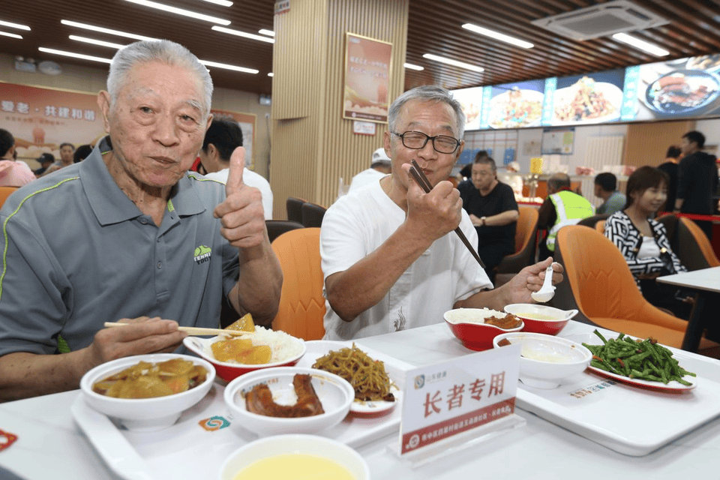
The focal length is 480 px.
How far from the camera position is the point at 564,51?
8281 mm

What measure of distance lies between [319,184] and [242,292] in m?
4.38

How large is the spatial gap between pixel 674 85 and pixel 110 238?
32.1 ft

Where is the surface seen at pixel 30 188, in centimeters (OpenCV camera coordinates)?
(-87, -14, 125)

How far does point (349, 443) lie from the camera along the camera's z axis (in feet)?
2.58

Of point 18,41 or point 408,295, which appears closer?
point 408,295

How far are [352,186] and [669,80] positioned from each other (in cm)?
723

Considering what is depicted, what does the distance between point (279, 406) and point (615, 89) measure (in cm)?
1027

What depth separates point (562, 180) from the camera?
231 inches

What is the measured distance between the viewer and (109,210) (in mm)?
1313

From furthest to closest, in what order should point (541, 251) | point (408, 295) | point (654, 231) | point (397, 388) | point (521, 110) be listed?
1. point (521, 110)
2. point (541, 251)
3. point (654, 231)
4. point (408, 295)
5. point (397, 388)

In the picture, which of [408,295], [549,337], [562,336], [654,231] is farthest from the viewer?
[654,231]

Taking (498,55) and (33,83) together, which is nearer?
(498,55)

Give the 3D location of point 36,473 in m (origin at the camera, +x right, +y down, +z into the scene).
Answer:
(-0.48, 0.35, 0.71)

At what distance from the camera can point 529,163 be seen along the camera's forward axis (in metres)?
11.2

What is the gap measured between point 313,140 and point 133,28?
4647 mm

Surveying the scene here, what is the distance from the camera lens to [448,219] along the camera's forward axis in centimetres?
143

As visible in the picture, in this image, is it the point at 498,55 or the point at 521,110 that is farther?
the point at 521,110

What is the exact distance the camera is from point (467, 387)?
86 centimetres

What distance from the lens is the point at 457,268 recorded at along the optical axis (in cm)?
201

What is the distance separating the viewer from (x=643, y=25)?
642cm

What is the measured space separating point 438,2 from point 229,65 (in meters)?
5.61

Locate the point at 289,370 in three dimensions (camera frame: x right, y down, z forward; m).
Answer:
(-0.14, 0.26, 0.94)
